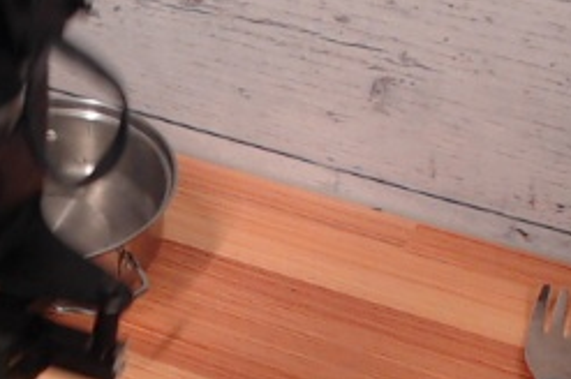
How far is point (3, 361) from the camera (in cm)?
35.9
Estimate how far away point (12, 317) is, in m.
0.359
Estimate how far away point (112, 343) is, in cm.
36.1
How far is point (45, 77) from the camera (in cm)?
35.5
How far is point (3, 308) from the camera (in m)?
0.360
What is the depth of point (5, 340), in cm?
35.5
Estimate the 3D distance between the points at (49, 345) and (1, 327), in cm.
1.4
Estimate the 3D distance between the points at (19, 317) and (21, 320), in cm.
0.1
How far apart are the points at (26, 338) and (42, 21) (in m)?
0.084
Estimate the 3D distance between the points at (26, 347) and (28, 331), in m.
0.005
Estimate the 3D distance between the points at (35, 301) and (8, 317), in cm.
0.8
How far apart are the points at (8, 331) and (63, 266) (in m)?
0.022
